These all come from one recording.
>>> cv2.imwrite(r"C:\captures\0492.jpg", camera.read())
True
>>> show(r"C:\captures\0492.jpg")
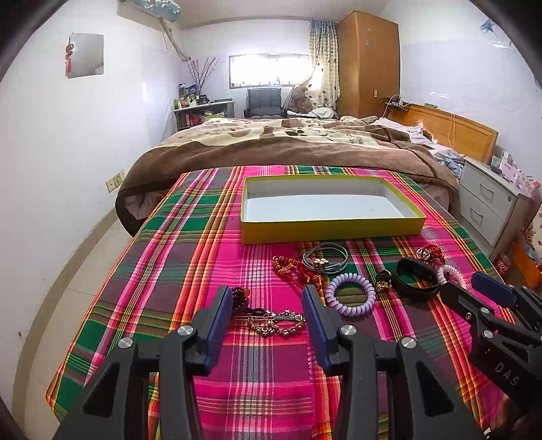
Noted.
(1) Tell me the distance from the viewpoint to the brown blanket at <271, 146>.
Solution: Approximately 85.6 centimeters.
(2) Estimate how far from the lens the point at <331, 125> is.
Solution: Around 131.0 centimeters.
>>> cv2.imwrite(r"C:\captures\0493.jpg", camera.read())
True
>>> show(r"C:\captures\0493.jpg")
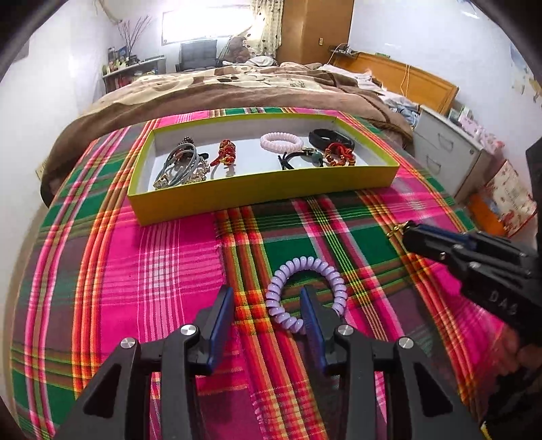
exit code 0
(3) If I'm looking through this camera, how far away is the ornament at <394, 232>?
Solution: About 17.5 centimeters.
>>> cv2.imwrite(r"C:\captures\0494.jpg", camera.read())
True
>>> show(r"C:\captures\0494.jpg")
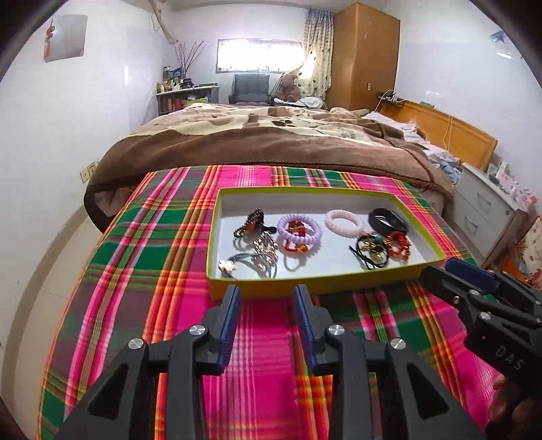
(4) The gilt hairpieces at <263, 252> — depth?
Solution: Looks like 22.4 centimeters.
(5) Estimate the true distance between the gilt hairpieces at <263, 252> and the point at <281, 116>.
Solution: I get 126.3 centimeters.
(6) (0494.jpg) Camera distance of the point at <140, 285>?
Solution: Roughly 18.0 centimeters from the viewpoint.
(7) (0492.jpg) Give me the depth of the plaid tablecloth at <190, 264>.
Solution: 23.4 centimeters, roughly.
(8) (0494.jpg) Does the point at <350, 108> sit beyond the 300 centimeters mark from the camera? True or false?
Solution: False.
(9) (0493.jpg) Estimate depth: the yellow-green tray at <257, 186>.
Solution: The yellow-green tray at <257, 186> sits about 16.3 centimeters away.
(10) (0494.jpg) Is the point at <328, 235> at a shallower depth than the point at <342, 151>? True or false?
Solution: True.
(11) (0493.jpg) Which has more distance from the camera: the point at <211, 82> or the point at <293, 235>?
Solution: That would be the point at <211, 82>.
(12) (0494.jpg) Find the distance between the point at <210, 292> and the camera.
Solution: Somewhere near 17.0 centimeters.
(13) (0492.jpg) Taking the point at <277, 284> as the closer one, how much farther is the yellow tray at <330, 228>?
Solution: 4.1 centimeters farther.
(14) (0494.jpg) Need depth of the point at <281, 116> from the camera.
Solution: Maybe 119.6 centimeters.
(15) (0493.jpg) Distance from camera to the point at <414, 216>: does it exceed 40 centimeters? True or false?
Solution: False.
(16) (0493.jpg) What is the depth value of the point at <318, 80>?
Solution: Estimated at 100.8 centimeters.
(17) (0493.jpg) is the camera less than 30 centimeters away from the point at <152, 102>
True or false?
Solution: False.
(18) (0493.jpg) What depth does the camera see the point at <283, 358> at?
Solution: It's roughly 10.4 centimeters from the lens.
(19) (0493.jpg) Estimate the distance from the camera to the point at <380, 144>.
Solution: Approximately 31.5 centimeters.
